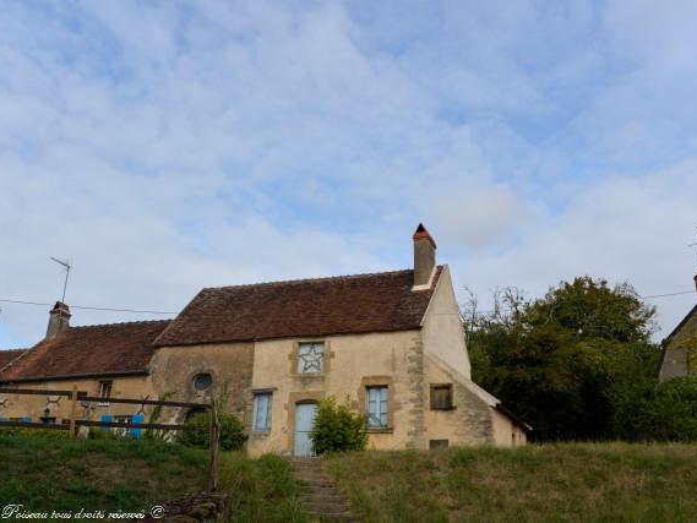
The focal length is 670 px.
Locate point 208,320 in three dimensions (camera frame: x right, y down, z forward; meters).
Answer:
(-5.33, 2.25, 25.52)

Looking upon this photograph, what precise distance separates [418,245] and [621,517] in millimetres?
13776

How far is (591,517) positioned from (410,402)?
30.4 ft

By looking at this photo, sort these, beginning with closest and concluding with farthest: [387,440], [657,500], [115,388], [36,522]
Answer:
[36,522], [657,500], [387,440], [115,388]

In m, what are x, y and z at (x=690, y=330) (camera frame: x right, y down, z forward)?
(12.91, 2.60, 25.47)

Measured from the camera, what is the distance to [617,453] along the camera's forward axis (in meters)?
14.9

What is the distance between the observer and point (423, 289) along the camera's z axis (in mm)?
23517

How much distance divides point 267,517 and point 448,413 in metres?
9.85

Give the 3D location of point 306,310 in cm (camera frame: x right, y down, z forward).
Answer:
(-152, 179, 2439)

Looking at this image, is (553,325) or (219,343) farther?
(553,325)

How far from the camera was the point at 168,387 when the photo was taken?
77.8 ft

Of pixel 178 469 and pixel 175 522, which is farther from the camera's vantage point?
pixel 178 469

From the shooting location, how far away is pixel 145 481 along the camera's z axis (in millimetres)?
12135

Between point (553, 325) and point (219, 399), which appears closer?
point (219, 399)

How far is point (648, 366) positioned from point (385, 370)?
633 inches

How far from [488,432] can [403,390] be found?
2.84 m

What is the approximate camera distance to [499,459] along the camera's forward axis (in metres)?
15.2

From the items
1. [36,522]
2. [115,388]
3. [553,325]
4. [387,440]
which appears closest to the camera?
[36,522]

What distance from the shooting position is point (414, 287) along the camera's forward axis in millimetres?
23811

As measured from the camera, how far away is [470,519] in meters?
12.0

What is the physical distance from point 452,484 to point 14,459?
27.9 ft

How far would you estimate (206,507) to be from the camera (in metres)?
10.9

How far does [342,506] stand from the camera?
13037 millimetres
